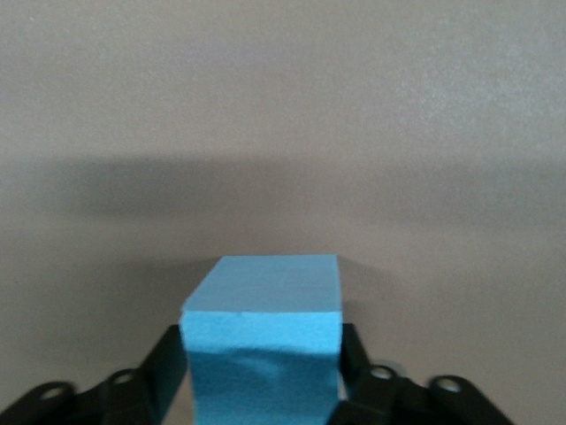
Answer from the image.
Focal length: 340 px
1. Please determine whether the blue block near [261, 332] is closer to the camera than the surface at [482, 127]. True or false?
True
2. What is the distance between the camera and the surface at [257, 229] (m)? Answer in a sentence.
The distance from the camera to the surface at [257, 229] is 0.175 m.
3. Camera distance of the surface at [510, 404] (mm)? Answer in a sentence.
The surface at [510, 404] lies at roughly 182 mm from the camera.
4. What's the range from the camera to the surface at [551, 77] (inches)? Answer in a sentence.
Looking through the camera, the surface at [551, 77] is about 5.8 in away.
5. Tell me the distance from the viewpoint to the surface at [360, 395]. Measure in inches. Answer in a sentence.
From where the picture was taken, the surface at [360, 395] is about 3.9 in away.
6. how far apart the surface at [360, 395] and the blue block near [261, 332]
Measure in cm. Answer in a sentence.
The actual distance between the surface at [360, 395] and the blue block near [261, 332] is close to 3.9 cm.
